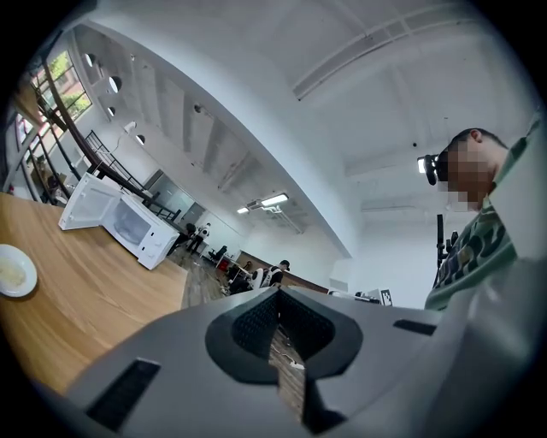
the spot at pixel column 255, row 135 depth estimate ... 3.9 feet.
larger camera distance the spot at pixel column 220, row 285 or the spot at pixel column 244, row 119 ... The spot at pixel column 220, row 285.
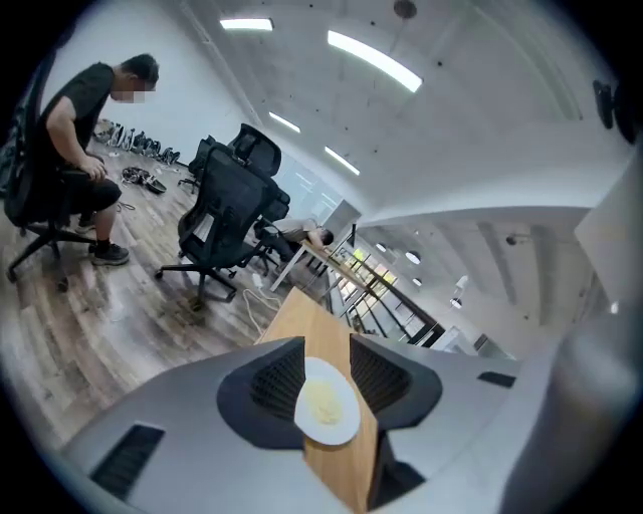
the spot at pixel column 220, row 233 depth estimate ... 2.8 feet.
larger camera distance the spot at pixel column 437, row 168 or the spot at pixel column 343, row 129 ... The spot at pixel column 343, row 129.
